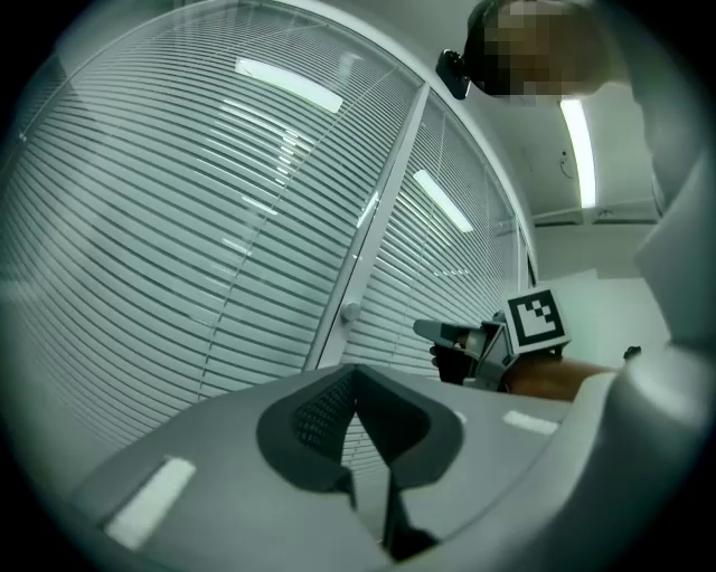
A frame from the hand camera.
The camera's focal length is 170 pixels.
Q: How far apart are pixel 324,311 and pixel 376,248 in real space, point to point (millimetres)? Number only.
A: 141
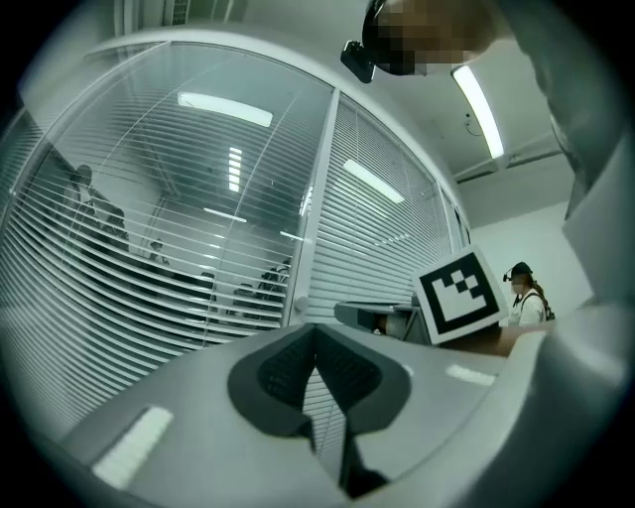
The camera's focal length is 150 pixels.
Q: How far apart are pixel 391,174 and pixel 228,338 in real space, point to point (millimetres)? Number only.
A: 921
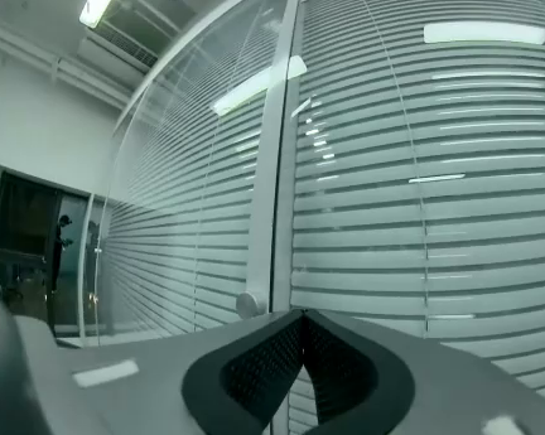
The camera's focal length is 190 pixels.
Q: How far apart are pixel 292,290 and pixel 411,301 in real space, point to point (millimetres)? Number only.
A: 128
